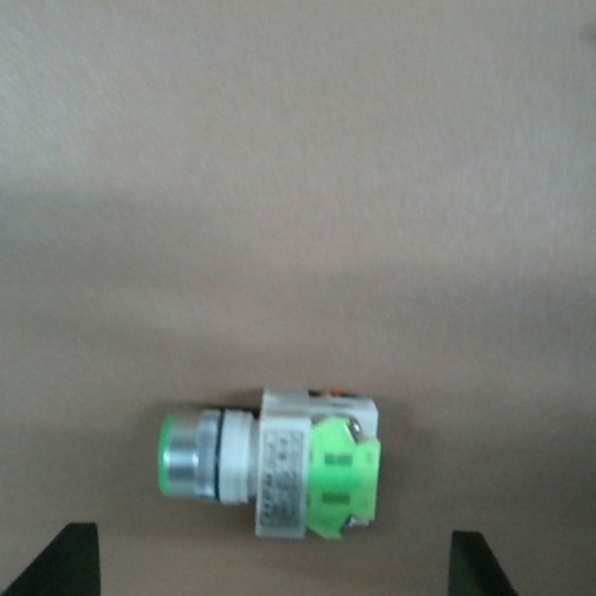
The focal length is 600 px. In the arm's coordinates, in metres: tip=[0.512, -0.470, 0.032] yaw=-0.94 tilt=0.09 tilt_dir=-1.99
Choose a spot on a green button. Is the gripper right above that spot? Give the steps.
Green button: pixel (270, 462)
Spot straight below the gripper: (277, 507)
Offset right in the picture ≈ -0.001 m
Offset up in the picture ≈ 0.028 m
Picture right, in the arm's axes = (cos(yaw), sin(yaw)) = (cos(-0.94), sin(-0.94)) = (0.590, -0.808)
Picture up, in the arm's axes = (-sin(yaw), cos(yaw)) = (0.808, 0.590)
Move = offset right × picture right + offset up × picture up = -0.001 × (0.590, -0.808) + 0.028 × (0.808, 0.590) = (0.022, 0.017) m
Target = tip + move = (0.512, -0.470) + (0.022, 0.017) = (0.534, -0.453) m
Length of the move = √(0.022² + 0.017²) = 0.028 m
Lined up (within 0.02 m)? 0.028 ≥ 0.02, so no
